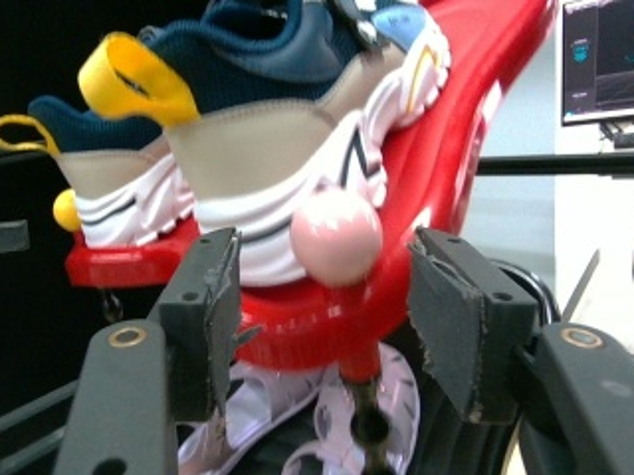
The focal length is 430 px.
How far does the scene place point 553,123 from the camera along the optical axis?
1.43 m

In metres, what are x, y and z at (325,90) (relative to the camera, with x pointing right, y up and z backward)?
(0.003, 0.062, -0.181)

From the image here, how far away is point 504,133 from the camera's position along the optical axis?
5.000 feet

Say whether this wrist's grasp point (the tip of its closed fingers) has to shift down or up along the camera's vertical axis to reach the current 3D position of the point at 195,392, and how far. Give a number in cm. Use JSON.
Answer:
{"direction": "down", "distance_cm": 2.1}

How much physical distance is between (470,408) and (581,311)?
1976 mm

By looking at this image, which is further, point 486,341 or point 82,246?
point 82,246

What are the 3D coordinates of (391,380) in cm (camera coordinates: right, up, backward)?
(5.2, -10.2, -31.1)

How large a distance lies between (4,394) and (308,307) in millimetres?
1252

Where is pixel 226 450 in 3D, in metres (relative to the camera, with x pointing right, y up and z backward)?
(-0.071, -0.167, -0.332)

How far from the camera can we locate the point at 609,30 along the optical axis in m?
1.28

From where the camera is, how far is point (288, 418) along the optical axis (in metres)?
0.36

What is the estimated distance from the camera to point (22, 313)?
3.444 ft

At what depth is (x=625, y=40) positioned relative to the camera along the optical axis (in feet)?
4.18

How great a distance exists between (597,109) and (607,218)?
0.67 meters

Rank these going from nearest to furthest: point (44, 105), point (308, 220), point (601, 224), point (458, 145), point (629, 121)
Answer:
point (308, 220), point (458, 145), point (44, 105), point (629, 121), point (601, 224)

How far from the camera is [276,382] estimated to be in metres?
0.34

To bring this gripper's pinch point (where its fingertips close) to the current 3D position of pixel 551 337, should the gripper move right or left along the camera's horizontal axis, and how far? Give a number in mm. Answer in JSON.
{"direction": "right", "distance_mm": 35}

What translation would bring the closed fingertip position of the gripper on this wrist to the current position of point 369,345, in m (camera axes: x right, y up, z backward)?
(0.017, -0.031, -0.038)

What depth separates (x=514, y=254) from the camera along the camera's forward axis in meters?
1.66

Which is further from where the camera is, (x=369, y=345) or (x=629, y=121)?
(x=629, y=121)

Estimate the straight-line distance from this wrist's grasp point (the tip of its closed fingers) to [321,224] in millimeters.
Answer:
27

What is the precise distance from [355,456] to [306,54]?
261 millimetres

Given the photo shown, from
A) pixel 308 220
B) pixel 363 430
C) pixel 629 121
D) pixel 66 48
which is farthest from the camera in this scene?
pixel 629 121

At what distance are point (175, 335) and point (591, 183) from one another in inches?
79.99

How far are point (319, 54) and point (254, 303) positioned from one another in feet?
0.34

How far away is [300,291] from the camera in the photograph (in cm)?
16.5

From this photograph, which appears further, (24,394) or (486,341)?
(24,394)
